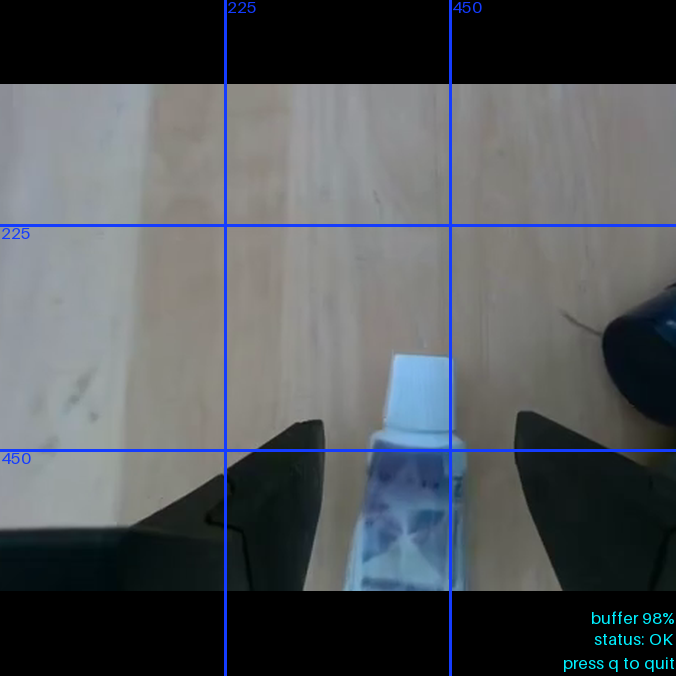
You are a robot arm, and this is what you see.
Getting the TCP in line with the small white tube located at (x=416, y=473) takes 1 millimetre left and 9 millimetres down.
